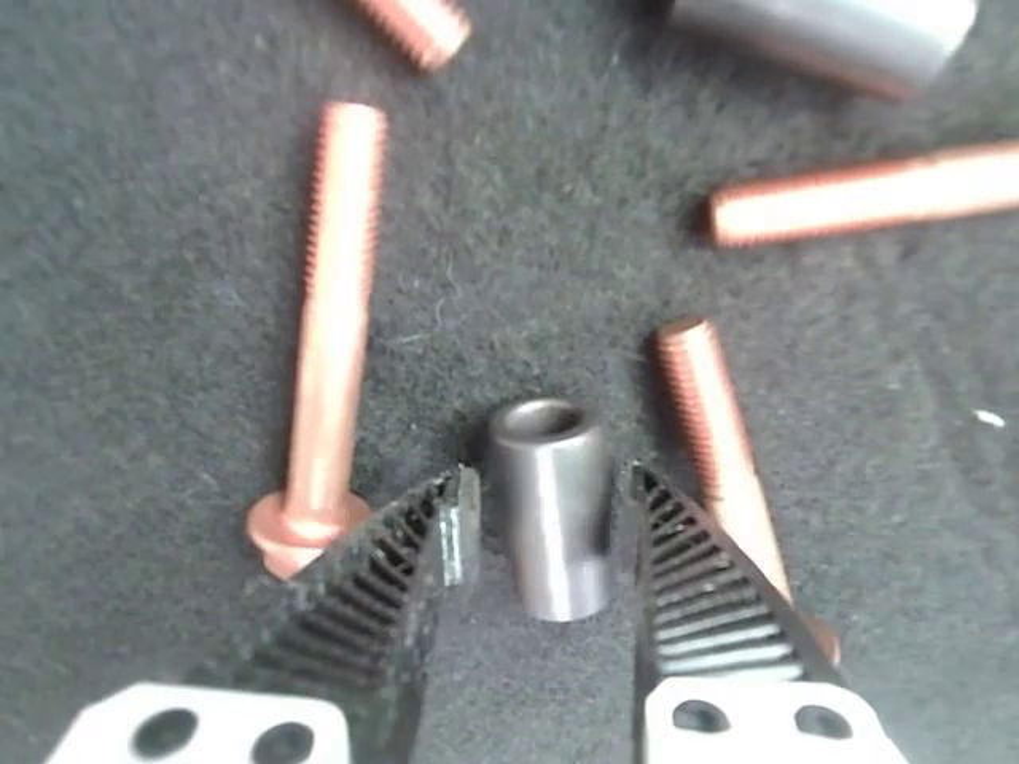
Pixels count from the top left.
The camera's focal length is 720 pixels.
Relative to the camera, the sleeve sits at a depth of 5 in.
